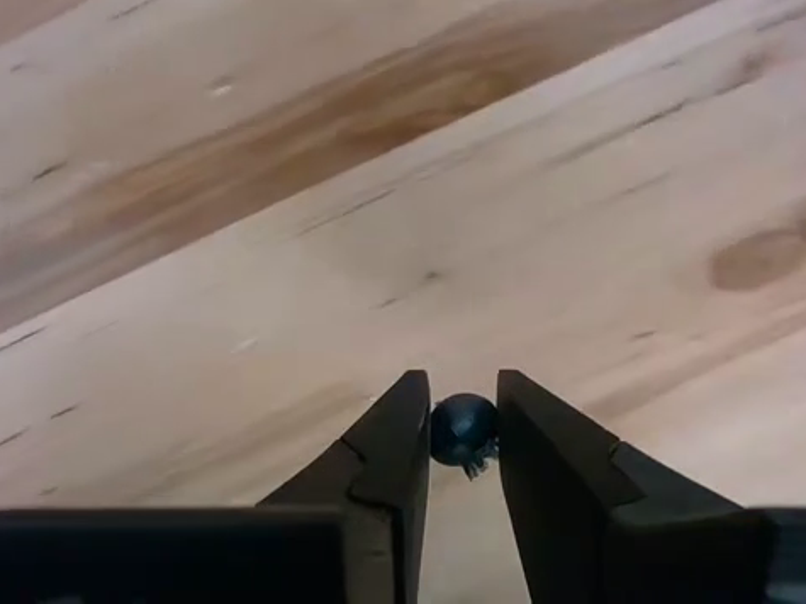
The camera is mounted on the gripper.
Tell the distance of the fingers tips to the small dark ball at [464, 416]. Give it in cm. 0.5
